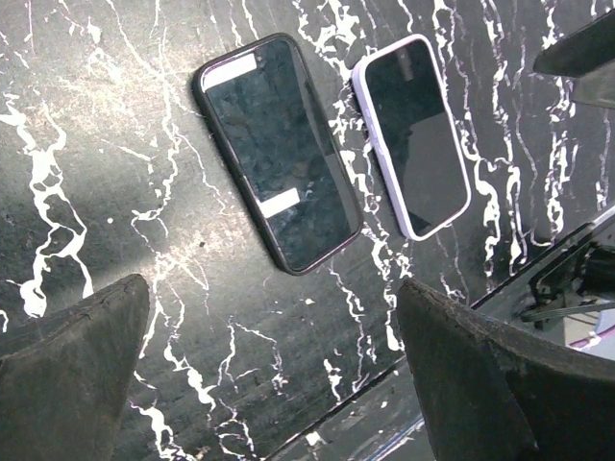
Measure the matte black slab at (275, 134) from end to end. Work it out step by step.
Real size ≈ 15.1 cm
Edge pixels: (236, 49), (332, 255)
Size in the image = √((332 − 236)² + (255 − 49)²) = 227 px
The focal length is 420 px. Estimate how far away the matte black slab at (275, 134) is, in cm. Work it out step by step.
Depth = focal length × real size / size in the image = 420 × 15.1 / 227 = 27.9 cm
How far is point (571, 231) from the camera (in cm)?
47.3
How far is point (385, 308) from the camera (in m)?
0.349
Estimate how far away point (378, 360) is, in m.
0.352
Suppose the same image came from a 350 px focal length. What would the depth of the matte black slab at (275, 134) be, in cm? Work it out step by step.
Depth = focal length × real size / size in the image = 350 × 15.1 / 227 = 23.3 cm
